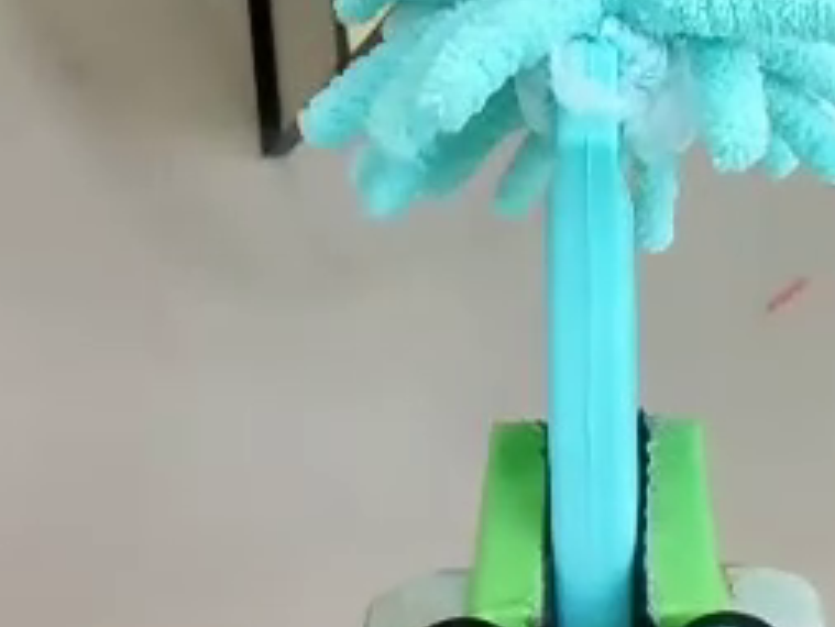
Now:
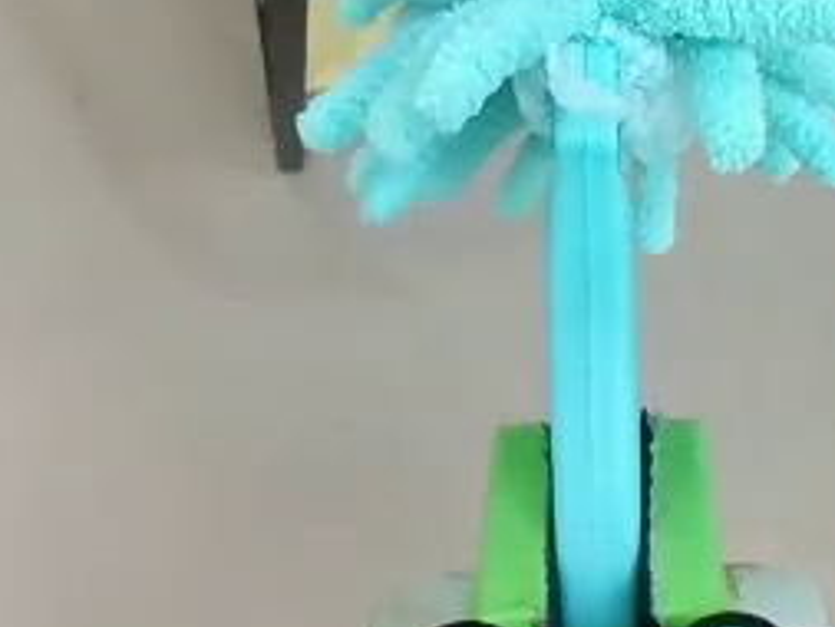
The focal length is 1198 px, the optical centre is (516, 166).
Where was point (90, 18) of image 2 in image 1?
out of view
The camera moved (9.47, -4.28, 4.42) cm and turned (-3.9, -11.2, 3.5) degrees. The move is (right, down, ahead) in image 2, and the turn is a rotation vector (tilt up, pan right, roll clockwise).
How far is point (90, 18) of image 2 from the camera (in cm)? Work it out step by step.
In image 1: out of view, so can't triangulate
Depth ≈ 53.8 cm
